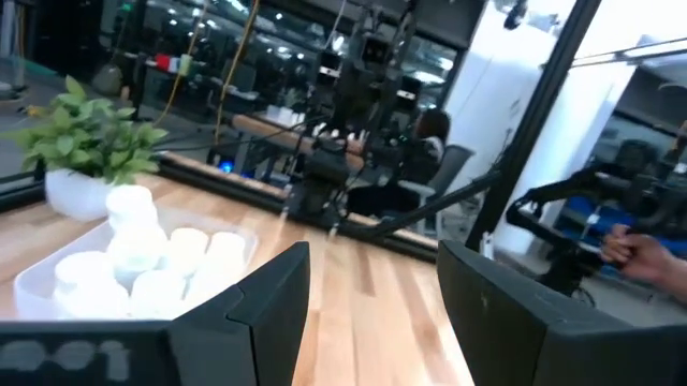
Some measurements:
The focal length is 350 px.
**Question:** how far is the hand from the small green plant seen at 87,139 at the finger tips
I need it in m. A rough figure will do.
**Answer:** 0.44m

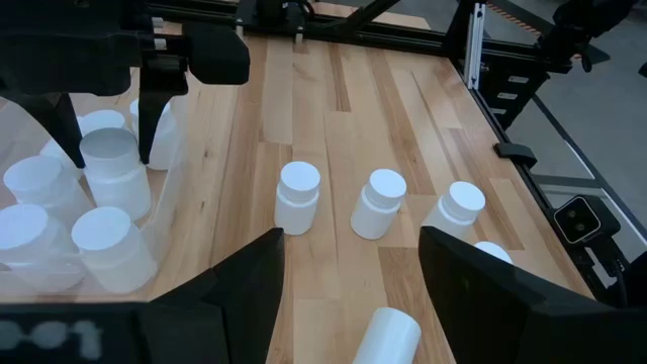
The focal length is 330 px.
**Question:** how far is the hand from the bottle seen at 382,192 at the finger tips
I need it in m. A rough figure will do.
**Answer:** 0.19m

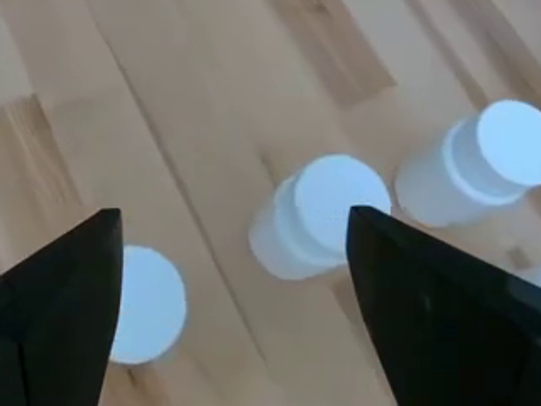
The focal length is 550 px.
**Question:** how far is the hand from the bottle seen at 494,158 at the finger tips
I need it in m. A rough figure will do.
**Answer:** 0.15m

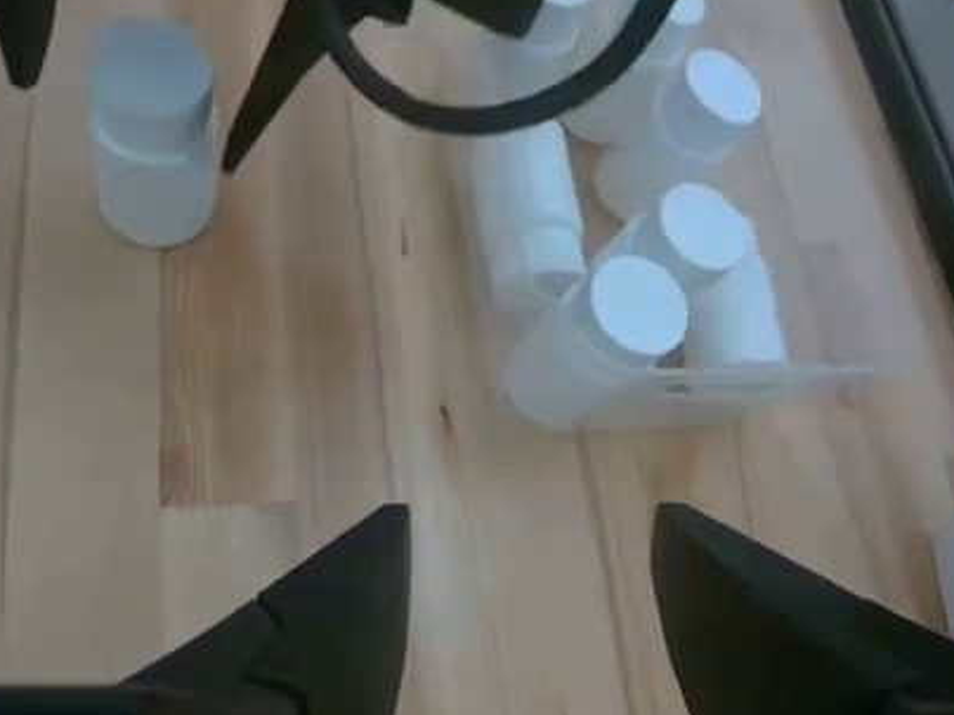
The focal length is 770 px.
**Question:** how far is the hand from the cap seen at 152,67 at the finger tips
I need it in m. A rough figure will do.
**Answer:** 0.19m

